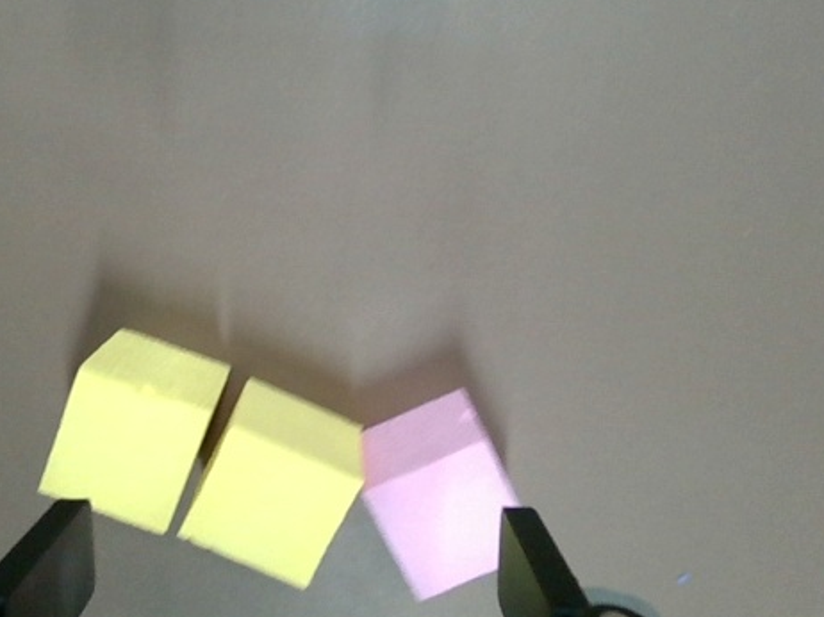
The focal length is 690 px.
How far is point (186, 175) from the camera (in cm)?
33.3
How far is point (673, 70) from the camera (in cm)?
32.5
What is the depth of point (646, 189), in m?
0.337
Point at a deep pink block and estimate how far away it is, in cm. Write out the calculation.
Pixel: (436, 491)
Endpoints: (402, 415), (476, 577)
Apparent span = sqrt((476 - 402)**2 + (577 - 415)**2) = 178 px
Real span ~ 8.2 cm
Depth = focal length * real span / apparent span = 690 * 8.2 / 178 = 31.8 cm
